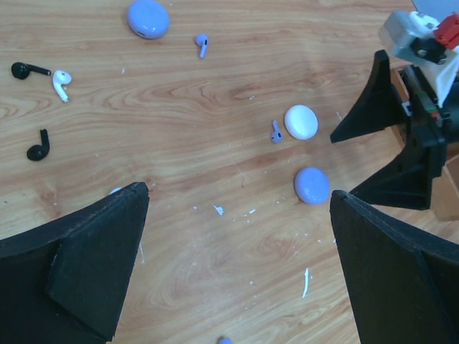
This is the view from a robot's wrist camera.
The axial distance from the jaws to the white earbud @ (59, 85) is 17.1 centimeters.
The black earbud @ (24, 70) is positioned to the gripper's left.
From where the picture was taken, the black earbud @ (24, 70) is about 30.6 centimeters away.
